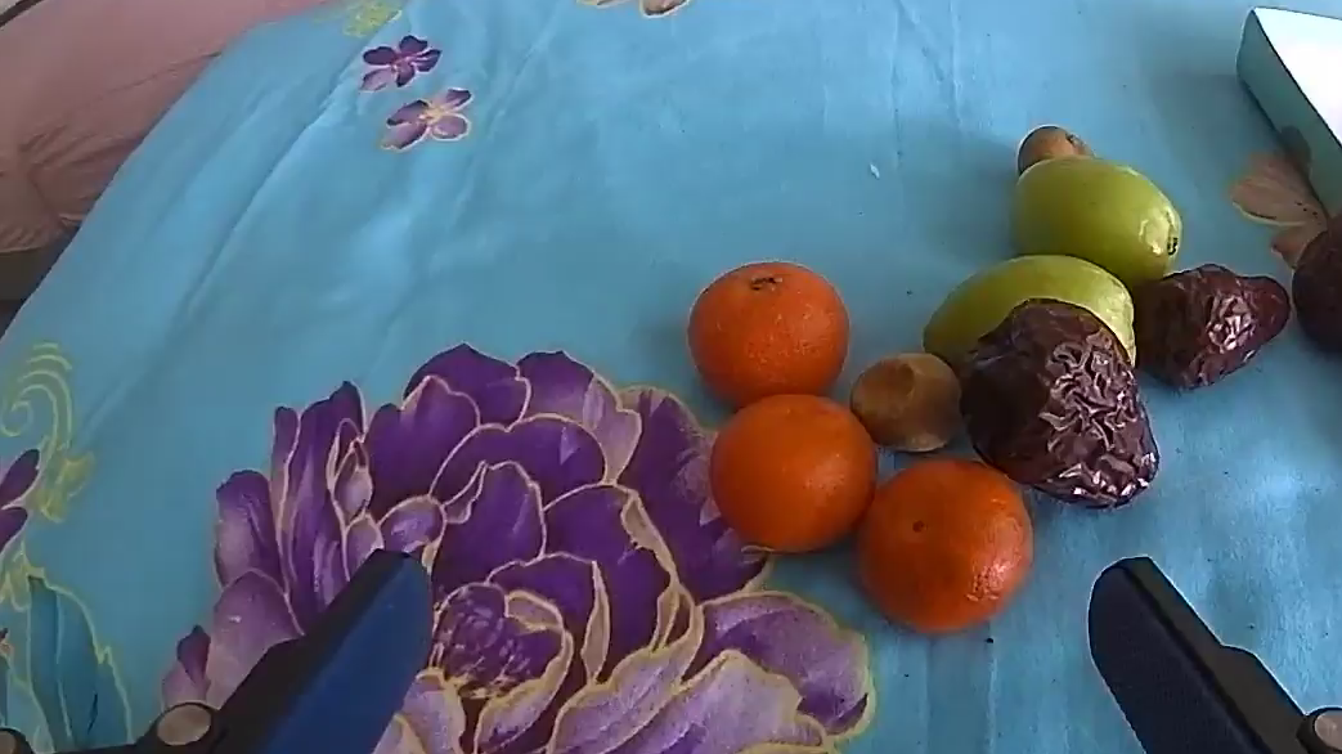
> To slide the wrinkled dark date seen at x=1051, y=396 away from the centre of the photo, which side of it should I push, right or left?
Left
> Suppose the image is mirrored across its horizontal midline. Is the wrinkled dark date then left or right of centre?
Right
